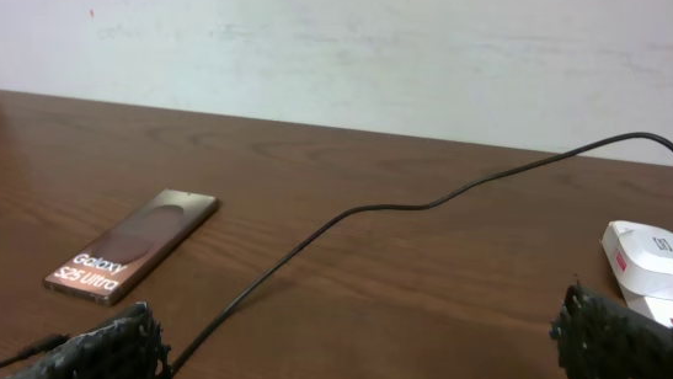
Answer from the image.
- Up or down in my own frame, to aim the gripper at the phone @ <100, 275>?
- down
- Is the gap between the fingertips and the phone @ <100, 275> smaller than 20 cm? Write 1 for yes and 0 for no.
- 0
